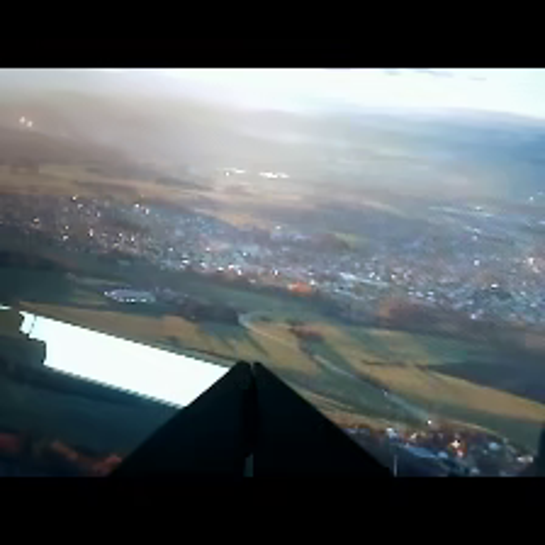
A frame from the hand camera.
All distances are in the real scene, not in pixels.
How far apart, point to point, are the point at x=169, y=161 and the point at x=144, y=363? approx. 16.2 centimeters
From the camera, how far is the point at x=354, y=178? approx. 41.5 centimeters
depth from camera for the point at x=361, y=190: approx. 41.4 centimeters
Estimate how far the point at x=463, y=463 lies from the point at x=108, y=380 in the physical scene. approx. 27.3 centimeters
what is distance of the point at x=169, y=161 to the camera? approx. 44.4 centimeters
